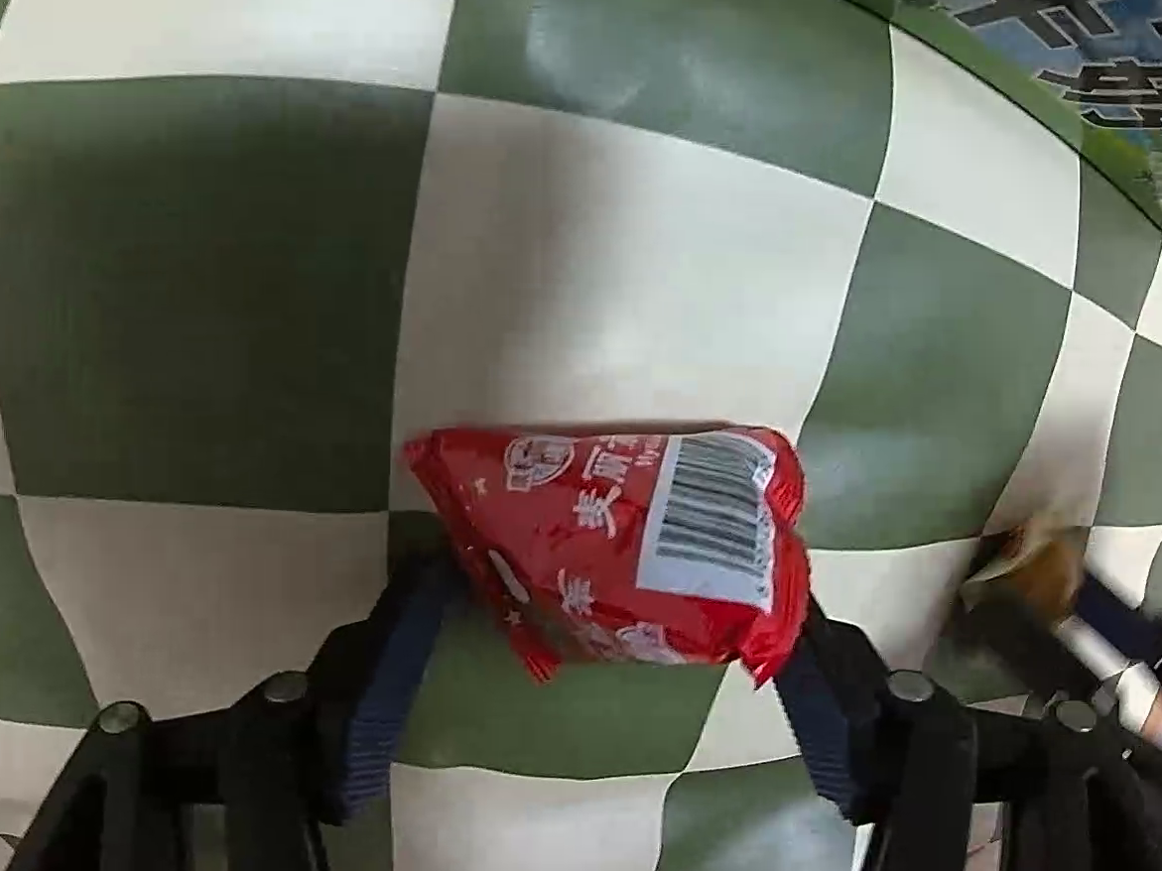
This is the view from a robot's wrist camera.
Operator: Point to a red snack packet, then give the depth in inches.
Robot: (624, 542), 3.3 in
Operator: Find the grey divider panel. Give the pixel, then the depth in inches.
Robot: I can't see the grey divider panel here.
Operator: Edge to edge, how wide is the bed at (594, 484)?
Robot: The camera can't see the bed from here.
